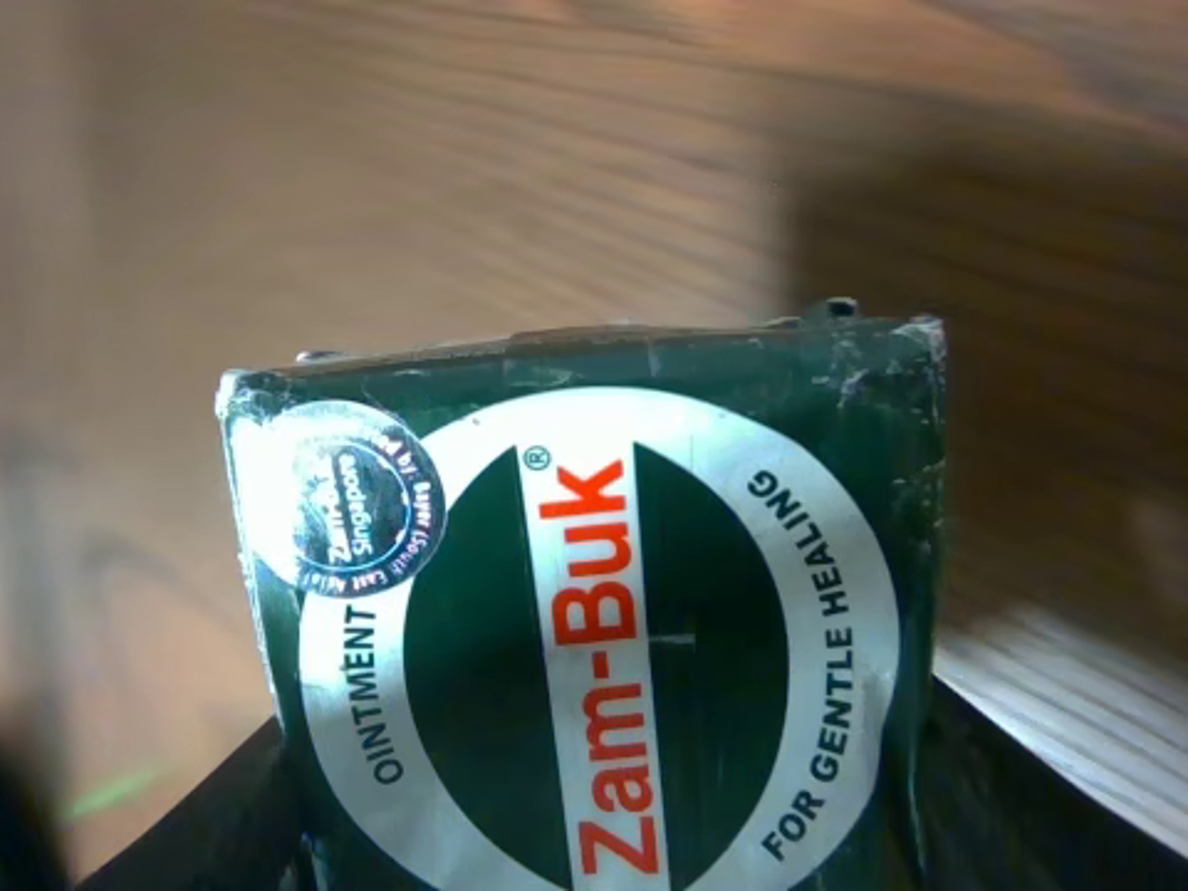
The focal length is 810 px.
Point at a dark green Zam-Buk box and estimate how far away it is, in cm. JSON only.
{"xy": [592, 528], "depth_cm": 6.7}
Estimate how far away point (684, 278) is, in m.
0.134
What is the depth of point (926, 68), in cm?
10.9
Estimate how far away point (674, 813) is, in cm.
7.2
